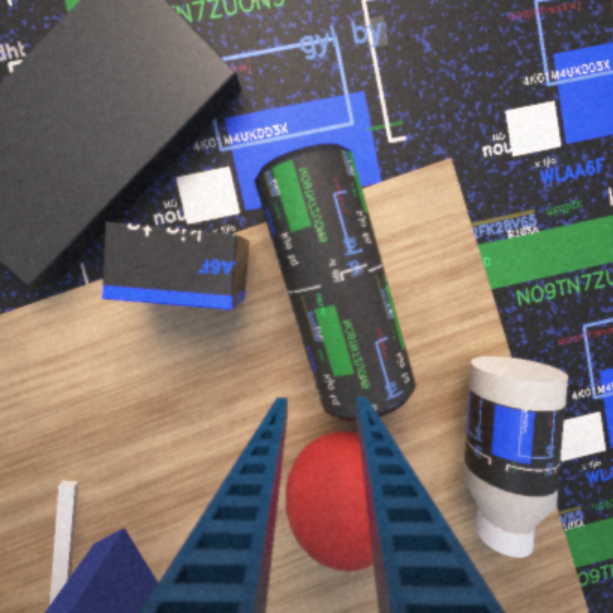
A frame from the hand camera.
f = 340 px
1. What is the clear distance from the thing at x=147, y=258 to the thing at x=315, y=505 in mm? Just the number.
87
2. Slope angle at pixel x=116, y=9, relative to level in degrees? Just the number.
0
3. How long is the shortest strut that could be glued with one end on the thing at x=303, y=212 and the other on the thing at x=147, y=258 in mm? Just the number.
14
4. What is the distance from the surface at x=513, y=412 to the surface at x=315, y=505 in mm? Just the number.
111
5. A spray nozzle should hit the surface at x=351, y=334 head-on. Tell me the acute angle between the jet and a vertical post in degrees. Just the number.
5
